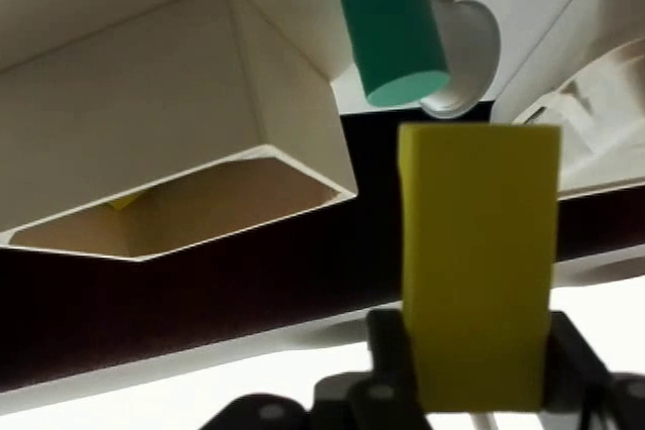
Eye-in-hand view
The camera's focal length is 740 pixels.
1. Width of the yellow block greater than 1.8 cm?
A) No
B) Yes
B
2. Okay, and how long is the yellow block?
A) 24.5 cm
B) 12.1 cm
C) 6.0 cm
C
